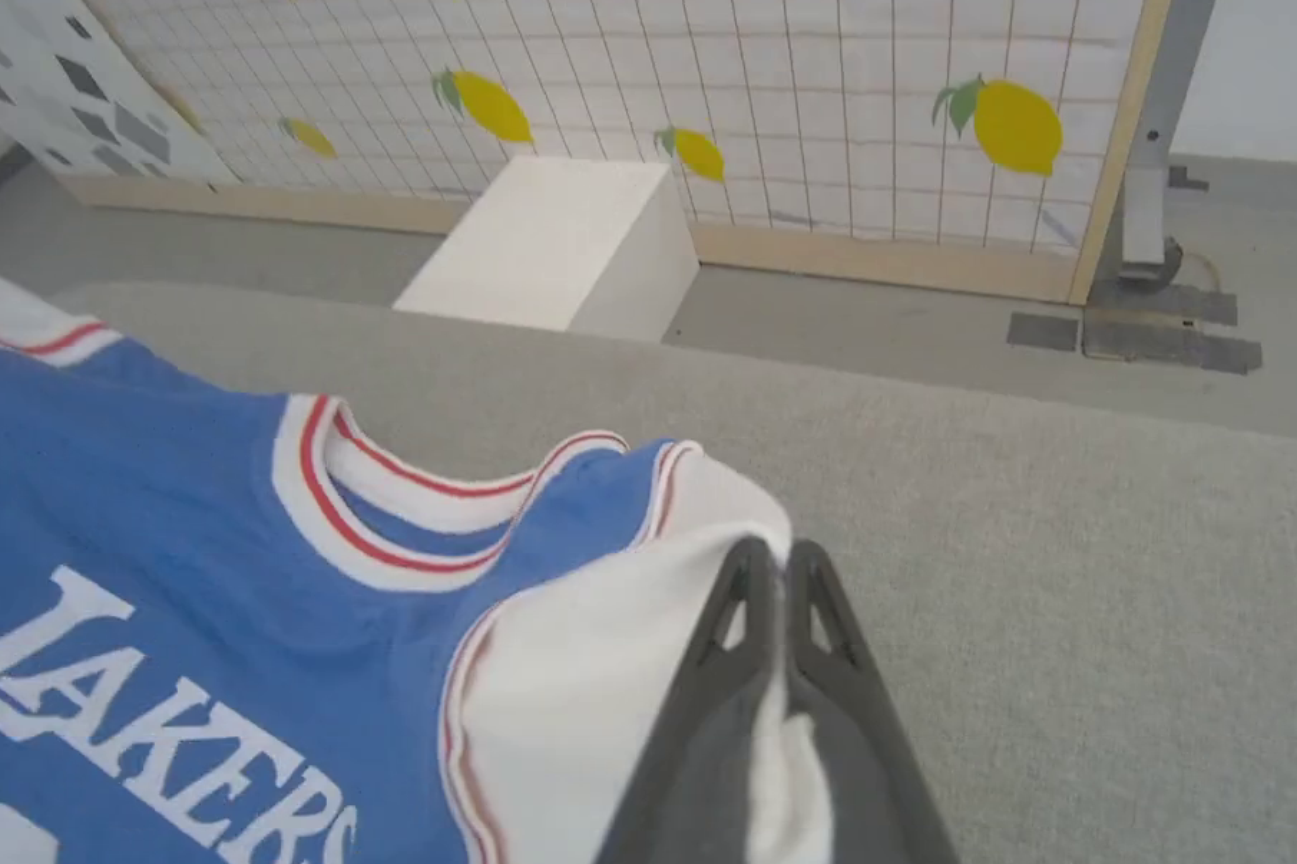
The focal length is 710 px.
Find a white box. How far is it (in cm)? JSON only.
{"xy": [562, 257], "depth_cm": 75.6}
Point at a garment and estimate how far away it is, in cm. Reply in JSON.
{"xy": [251, 669], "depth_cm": 22.6}
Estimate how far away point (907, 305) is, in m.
0.84
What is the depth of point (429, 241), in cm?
106.4
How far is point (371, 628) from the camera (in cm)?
22.9
